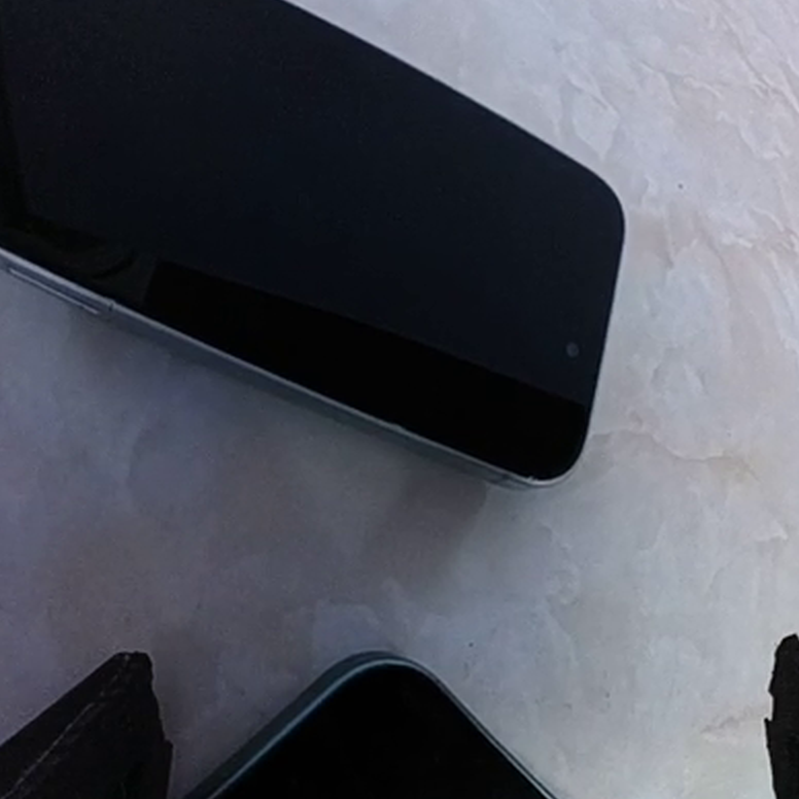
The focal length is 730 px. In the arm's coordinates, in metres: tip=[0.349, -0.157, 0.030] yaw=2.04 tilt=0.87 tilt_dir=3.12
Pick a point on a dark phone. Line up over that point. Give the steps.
Dark phone: pixel (377, 752)
Where the gripper would land: (400, 674)
Offset right in the picture ≈ -0.005 m
Offset up in the picture ≈ -0.013 m
Picture right, in the arm's axes = (cos(yaw), sin(yaw)) = (cos(2.04), sin(2.04)) = (-0.452, 0.892)
Picture up, in the arm's axes = (-sin(yaw), cos(yaw)) = (-0.892, -0.452)
Move = offset right · picture right + offset up · picture up = -0.005 · (-0.452, 0.892) + (-0.013) · (-0.892, -0.452) = (0.014, 0.001) m
Target = tip + move = (0.349, -0.157) + (0.014, 0.001) = (0.363, -0.156) m
Distance to move = √(0.014² + 0.001²) = 0.014 m
Lined up to begin with (within 0.02 m)? 0.014 < 0.02, so yes
